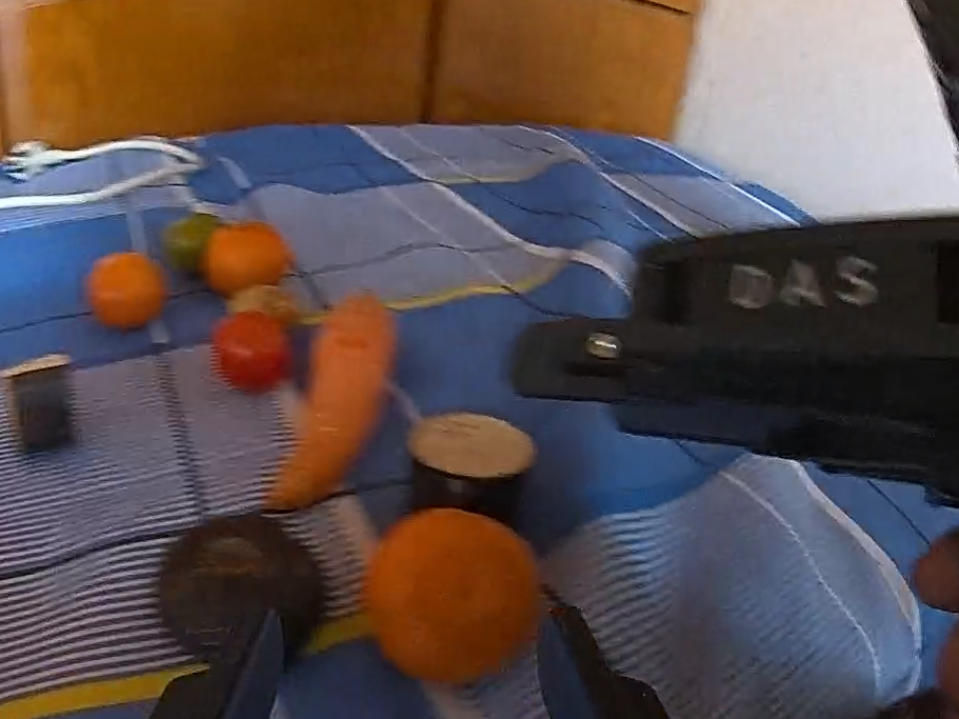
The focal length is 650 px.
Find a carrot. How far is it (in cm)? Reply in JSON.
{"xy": [340, 401], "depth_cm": 20.8}
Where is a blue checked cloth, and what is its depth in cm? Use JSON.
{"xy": [606, 216], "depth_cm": 37.4}
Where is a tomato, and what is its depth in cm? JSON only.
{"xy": [253, 351], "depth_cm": 22.7}
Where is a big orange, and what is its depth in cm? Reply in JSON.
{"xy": [453, 596], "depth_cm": 13.6}
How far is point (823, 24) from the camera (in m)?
0.490
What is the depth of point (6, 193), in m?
0.381
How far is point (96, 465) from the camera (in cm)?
19.9
